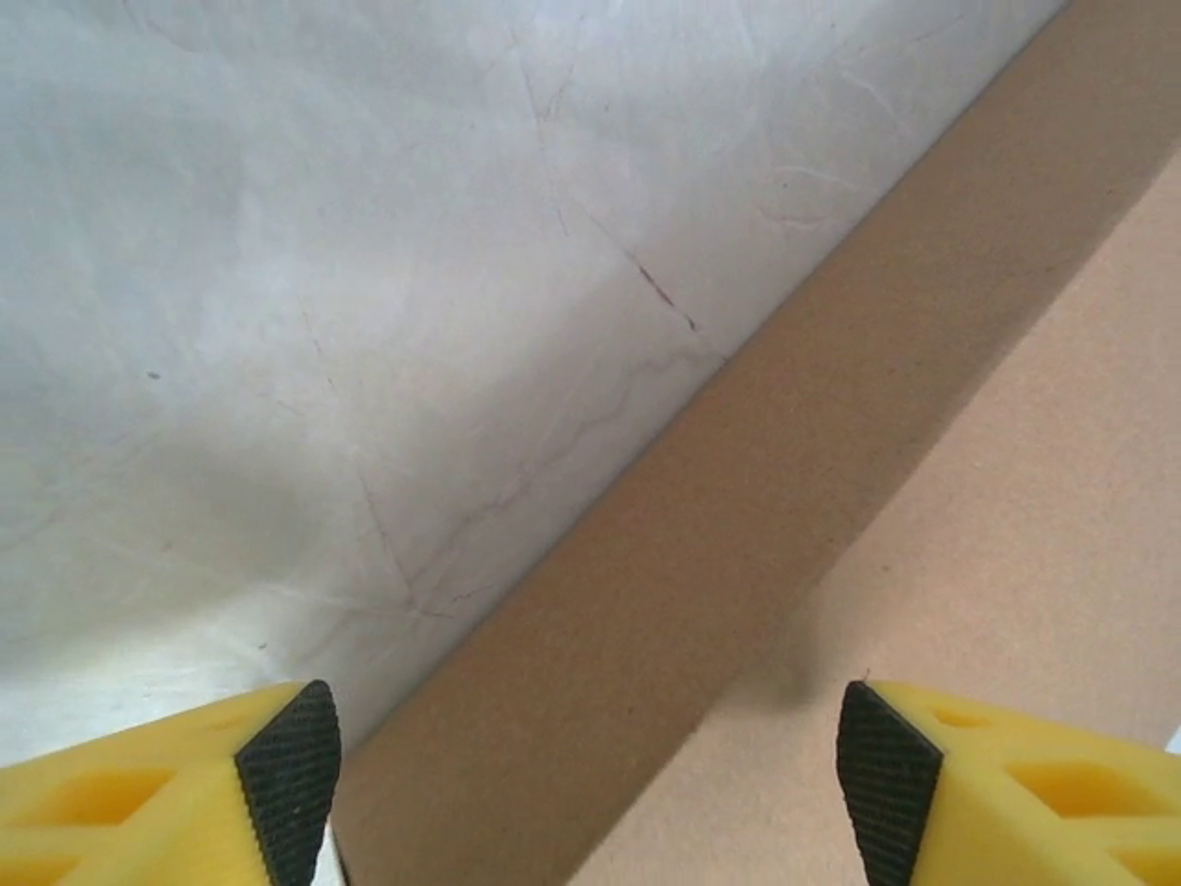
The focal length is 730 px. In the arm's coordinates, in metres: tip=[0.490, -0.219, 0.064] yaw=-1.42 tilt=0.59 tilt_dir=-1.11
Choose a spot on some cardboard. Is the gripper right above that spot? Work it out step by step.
Cardboard: at (493, 779)
Going straight down, the gripper lands at: (586, 719)
Gap right in the image ≈ -0.009 m
Gap up in the image ≈ -0.013 m
Image right, in the arm's axes = (cos(yaw), sin(yaw)) = (cos(-1.42), sin(-1.42)) = (0.150, -0.989)
Image up, in the arm's axes = (-sin(yaw), cos(yaw)) = (0.989, 0.150)
Move = gap right * image right + gap up * image up = -0.009 * (0.150, -0.989) + (-0.013) * (0.989, 0.150) = (-0.014, 0.007) m
Target = tip + move = (0.490, -0.219) + (-0.014, 0.007) = (0.476, -0.212) m
Distance to move = sqrt((-0.014)^2 + 0.007^2) = 0.016 m
Lined up (within 0.02 m)? 0.016 < 0.02, so yes
